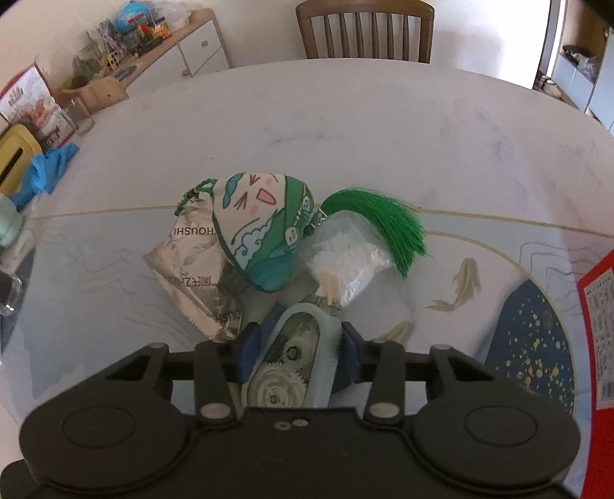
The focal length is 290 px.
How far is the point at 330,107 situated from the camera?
0.949 feet

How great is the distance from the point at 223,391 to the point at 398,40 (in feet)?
3.561

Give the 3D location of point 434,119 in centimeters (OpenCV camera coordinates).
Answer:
(14.4, -15.4, 25.8)

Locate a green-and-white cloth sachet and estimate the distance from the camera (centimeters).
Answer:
(264,233), 15.4 centimeters

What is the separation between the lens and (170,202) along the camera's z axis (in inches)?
10.17

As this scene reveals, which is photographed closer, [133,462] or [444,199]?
[133,462]

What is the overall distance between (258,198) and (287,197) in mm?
18

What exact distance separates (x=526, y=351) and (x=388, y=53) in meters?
1.024

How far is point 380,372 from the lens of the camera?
0.247ft

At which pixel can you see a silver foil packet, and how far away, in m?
(192,276), 0.174 m

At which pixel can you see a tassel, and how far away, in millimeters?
[383,227], 172 millimeters

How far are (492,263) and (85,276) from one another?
371mm

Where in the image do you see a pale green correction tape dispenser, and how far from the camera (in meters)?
[295, 361], 0.128 meters

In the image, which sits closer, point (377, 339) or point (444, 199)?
point (377, 339)

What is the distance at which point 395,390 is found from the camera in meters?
0.064

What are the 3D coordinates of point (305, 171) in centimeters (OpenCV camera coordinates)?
(0.3, -8.1, 24.5)

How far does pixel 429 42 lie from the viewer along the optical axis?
665 millimetres

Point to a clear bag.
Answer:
[345,260]

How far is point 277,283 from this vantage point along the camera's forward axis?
0.531ft

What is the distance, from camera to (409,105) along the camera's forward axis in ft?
0.899

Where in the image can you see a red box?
[598,337]

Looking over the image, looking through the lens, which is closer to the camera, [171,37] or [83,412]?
[83,412]

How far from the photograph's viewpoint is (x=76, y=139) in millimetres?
428
